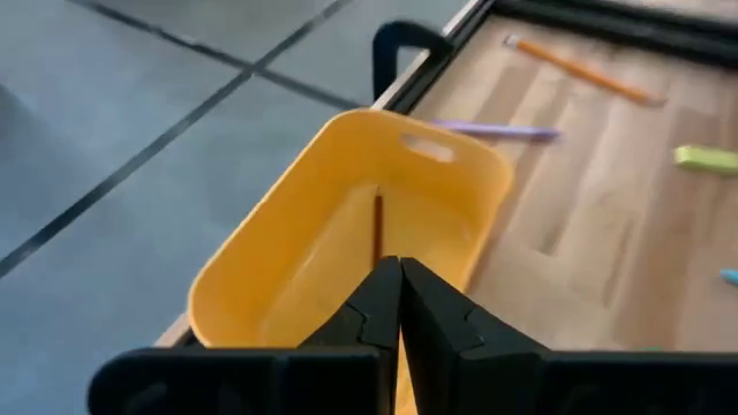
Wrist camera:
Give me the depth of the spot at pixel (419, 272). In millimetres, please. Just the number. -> 91
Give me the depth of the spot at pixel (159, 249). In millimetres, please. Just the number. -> 1335
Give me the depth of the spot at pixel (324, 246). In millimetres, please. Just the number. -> 310
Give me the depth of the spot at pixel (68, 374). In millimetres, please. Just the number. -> 1100
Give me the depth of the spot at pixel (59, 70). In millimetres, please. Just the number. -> 2035
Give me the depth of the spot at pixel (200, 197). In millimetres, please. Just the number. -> 1462
